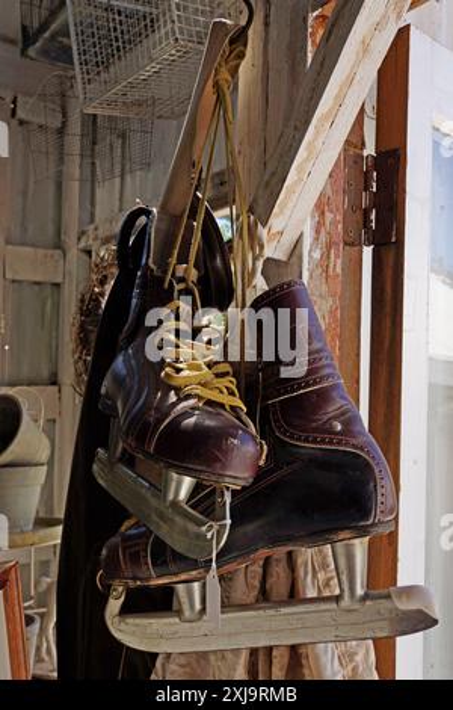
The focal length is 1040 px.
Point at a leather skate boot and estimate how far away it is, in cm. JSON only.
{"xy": [293, 475], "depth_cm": 94.9}
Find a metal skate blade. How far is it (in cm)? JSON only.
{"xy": [278, 623], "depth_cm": 97.7}
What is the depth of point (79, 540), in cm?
114.9
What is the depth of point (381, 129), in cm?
145.3
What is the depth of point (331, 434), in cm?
94.6
